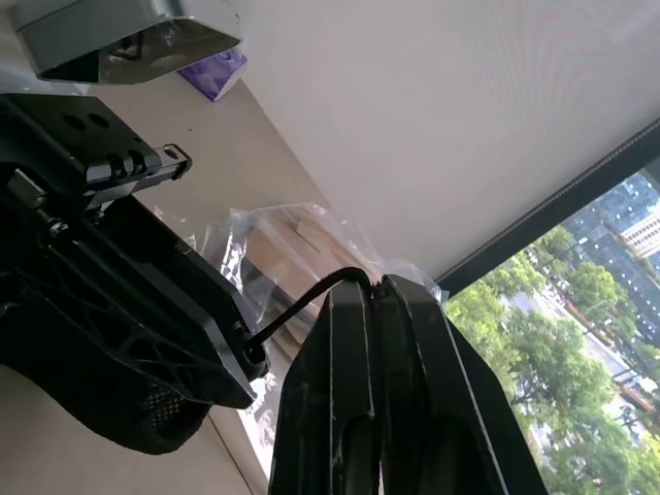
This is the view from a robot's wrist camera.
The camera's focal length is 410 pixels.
Prompt: Of pixel <400, 339> and pixel <441, 131>, which lies nearer to the camera?
Response: pixel <400, 339>

Prompt: How much distance lies between pixel <513, 102> and pixel <441, 131>, point to point?
Response: about 13.5 centimeters

Prompt: Which of pixel <295, 396> and pixel <578, 73> is the camera farther from?
Response: pixel <578, 73>

Prompt: Checking: how far is pixel <295, 396> from pixel <578, 73>?
Response: about 86.0 centimeters

Prompt: How distant is pixel <400, 339> from pixel <476, 382>?
Response: about 1.4 centimeters

